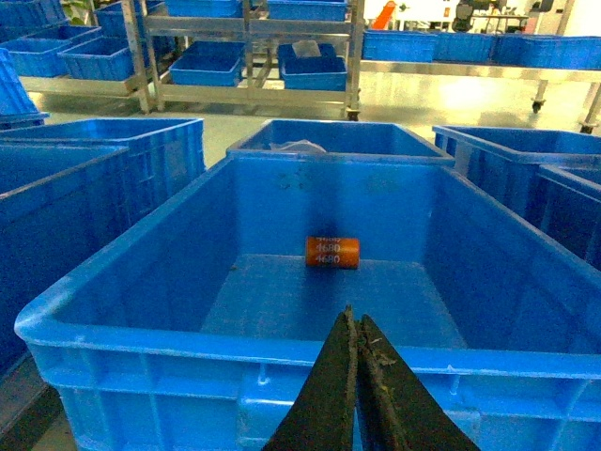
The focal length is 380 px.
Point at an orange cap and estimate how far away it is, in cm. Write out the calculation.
Position in the image: (332, 253)
Opposite edges: (306, 251), (359, 253)
Size in pixels = √((359 − 306)² + (253 − 251)²) = 53 px
Physical size ≈ 7.6 cm
Depth = focal length × physical size ÷ size in pixels = 380 × 7.6 ÷ 53 = 54.5 cm
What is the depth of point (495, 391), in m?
0.166
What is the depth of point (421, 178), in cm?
54.4
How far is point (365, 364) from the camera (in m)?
0.080
